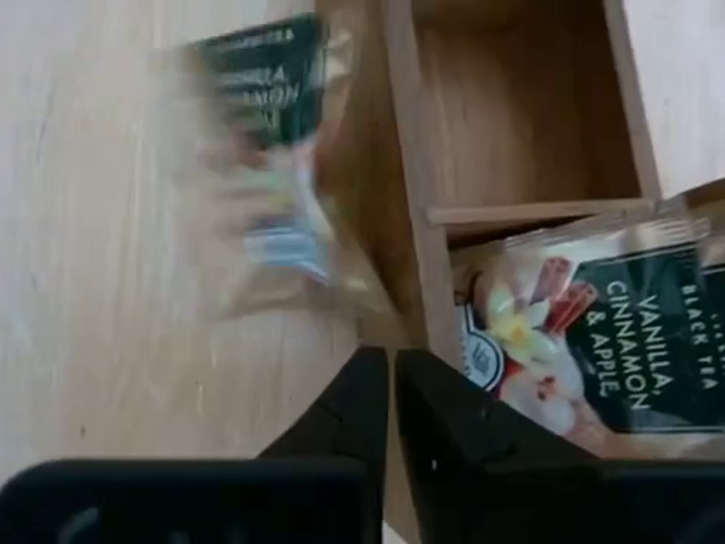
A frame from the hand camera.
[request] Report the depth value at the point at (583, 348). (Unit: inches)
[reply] I'd estimate 4.9 in.
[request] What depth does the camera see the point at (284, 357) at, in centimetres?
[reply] I'd say 14.7 cm.
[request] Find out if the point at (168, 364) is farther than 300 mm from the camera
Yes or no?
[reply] No
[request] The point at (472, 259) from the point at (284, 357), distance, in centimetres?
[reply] 6.2 cm
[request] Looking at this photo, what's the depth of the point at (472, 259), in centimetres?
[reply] It's 13.7 cm away.
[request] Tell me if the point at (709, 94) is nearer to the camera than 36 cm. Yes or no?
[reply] Yes
